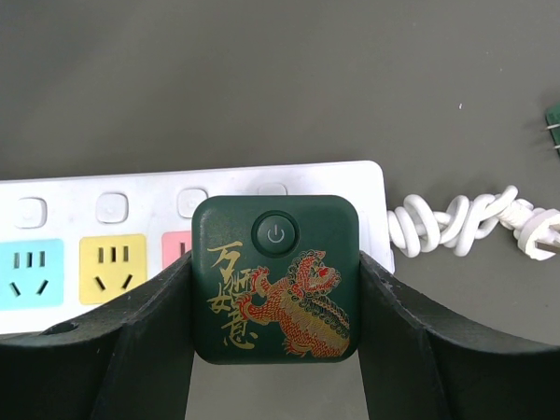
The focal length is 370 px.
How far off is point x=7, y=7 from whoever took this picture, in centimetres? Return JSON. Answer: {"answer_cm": 22.6}
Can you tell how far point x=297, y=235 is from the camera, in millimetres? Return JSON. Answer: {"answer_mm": 121}
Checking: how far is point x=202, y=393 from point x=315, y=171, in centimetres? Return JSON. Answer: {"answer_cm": 13.7}
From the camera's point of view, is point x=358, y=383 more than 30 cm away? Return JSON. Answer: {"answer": false}
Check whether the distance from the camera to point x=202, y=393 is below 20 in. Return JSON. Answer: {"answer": true}
